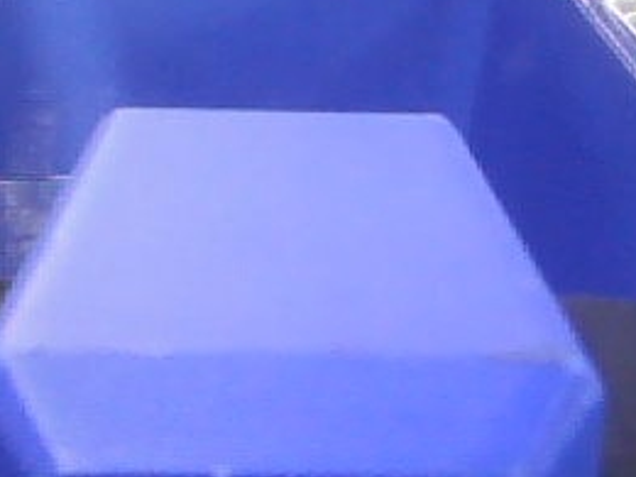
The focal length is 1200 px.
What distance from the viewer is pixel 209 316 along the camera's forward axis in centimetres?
8.7

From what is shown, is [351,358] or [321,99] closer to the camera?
[351,358]

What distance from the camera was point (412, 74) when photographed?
27.80 inches

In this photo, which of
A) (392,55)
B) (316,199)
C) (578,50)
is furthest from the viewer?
(392,55)

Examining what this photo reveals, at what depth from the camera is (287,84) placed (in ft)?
2.293

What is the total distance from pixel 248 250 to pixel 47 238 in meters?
0.017

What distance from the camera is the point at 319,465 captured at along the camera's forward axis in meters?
0.073

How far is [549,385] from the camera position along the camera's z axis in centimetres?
8.1

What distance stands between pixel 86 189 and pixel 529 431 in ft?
0.166

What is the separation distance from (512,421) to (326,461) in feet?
0.041

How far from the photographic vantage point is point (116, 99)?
0.686 meters

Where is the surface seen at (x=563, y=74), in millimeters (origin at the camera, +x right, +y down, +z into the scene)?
(118, -79, 582)

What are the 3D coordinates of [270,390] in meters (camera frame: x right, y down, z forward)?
(-0.003, 0.010, 0.078)

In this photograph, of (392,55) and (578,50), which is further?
(392,55)

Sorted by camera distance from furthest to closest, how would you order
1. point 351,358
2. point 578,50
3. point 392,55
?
1. point 392,55
2. point 578,50
3. point 351,358

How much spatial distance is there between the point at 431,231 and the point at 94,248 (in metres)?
0.028

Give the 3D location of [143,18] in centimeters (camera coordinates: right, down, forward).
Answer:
(-9.8, -12.4, 66.6)

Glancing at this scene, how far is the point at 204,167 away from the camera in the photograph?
11.8 centimetres

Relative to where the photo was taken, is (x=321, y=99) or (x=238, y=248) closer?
(x=238, y=248)

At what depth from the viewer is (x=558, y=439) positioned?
7.8cm

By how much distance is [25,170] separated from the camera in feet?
2.313

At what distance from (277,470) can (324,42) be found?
630 millimetres

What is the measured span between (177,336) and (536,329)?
0.98 inches
